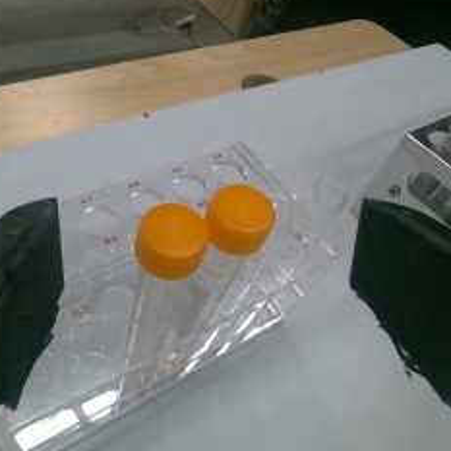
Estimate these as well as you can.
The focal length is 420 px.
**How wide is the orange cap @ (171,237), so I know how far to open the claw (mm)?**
roughly 19 millimeters

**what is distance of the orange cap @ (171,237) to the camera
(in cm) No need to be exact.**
Estimated at 12 centimeters.

